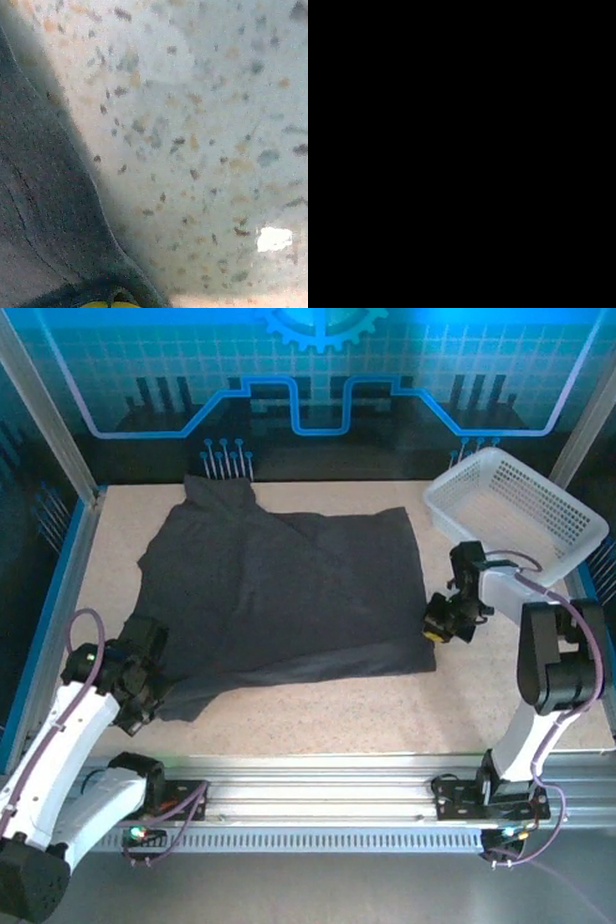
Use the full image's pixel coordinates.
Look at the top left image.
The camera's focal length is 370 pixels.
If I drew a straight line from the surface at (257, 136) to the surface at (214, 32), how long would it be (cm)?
Estimated: 2.1 centimeters.

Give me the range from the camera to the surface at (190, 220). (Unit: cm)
It's 8.5 centimeters away.

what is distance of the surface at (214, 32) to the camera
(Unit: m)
The camera is 0.069 meters from the surface at (214, 32).

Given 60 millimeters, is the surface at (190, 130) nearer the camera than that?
no

